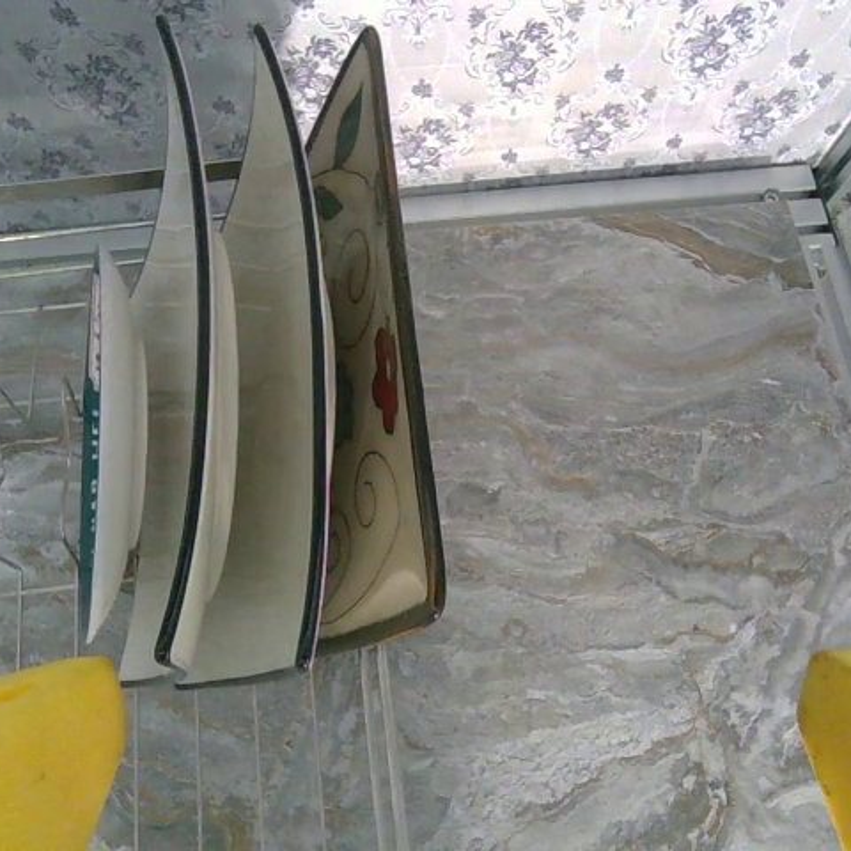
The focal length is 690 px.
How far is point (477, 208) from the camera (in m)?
0.484
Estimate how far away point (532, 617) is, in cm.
39.1
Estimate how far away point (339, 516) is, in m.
0.275
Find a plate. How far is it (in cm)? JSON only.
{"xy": [263, 612], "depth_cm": 19.2}
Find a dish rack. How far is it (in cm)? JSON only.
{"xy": [279, 763], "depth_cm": 36.5}
